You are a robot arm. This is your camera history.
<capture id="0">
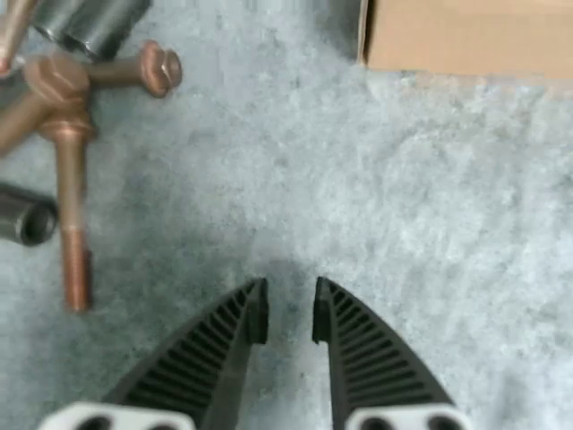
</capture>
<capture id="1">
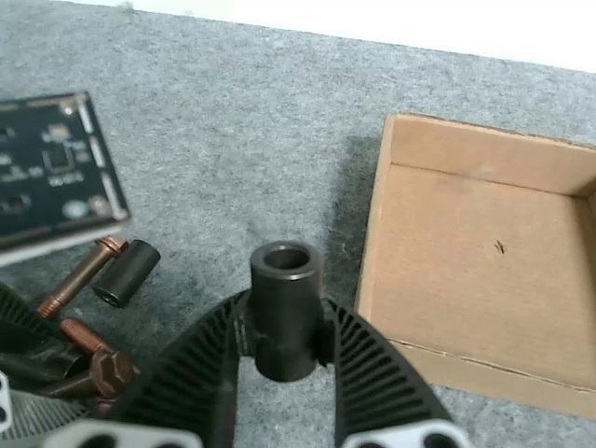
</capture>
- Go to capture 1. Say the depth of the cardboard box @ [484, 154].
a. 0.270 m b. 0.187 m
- a.
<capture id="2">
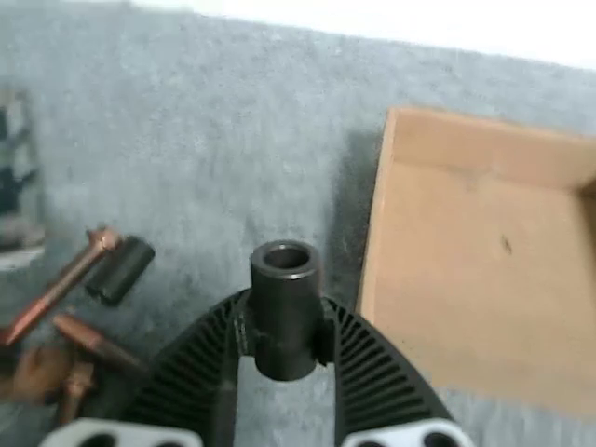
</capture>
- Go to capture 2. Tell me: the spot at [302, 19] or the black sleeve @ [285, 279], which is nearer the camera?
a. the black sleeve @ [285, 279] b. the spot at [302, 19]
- a.
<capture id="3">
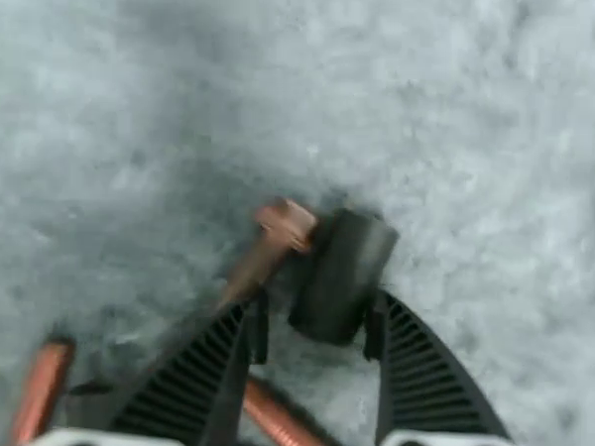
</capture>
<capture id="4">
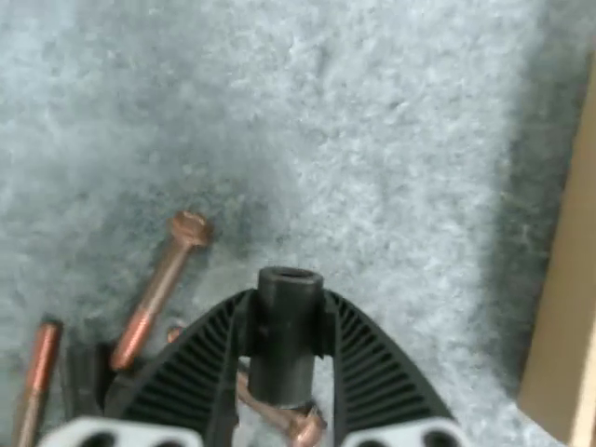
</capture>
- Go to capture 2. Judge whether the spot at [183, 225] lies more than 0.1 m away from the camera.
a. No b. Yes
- b.
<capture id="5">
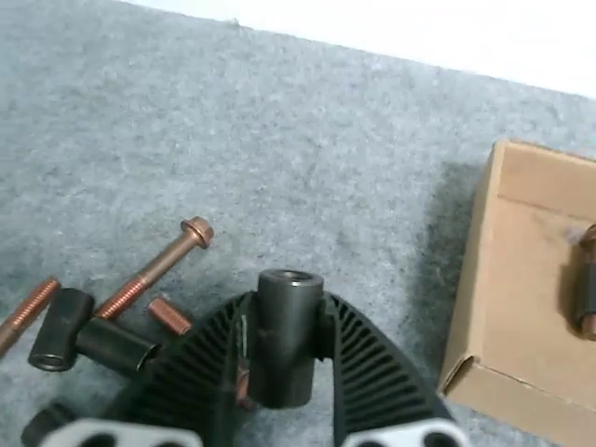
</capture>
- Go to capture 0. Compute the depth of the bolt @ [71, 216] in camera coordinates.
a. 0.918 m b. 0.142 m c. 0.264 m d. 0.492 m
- b.
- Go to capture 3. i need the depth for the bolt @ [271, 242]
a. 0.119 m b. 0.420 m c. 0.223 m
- a.
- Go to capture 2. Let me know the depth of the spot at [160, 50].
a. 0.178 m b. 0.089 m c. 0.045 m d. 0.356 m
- d.
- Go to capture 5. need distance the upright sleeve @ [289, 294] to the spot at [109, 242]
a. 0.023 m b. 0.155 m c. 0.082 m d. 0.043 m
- b.
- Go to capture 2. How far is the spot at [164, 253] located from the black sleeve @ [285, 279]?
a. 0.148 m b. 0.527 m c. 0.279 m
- a.
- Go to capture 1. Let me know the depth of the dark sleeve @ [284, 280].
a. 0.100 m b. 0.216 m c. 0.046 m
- a.
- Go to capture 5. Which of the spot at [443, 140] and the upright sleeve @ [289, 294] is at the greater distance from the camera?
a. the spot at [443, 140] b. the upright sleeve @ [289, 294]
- a.
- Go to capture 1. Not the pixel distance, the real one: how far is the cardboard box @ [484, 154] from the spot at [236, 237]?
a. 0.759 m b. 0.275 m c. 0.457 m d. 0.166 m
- d.
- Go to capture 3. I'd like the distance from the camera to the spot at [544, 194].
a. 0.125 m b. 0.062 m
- a.
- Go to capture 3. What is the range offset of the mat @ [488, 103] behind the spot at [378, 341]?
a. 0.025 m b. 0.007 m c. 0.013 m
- a.
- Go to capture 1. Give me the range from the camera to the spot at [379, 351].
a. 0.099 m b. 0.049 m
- a.
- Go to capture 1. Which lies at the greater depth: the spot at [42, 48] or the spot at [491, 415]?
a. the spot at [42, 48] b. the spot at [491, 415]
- a.
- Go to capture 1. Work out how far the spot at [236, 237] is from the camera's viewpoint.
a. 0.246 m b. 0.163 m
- a.
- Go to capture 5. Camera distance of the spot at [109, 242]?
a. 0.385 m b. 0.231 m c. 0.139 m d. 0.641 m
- b.
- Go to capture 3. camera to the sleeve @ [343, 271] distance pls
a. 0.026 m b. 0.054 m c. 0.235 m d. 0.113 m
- d.
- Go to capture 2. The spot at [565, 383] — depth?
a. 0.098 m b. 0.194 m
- b.
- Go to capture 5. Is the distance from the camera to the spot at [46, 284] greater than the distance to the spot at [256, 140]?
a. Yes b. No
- b.
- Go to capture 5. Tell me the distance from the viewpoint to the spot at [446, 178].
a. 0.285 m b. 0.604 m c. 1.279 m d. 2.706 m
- a.
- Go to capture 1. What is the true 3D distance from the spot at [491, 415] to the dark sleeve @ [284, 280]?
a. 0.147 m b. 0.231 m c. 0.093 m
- a.
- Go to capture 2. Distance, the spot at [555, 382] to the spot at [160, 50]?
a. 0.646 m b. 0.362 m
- b.
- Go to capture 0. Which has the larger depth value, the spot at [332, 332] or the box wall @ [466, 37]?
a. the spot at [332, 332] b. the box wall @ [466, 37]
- b.
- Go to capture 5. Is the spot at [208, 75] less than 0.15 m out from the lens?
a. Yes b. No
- b.
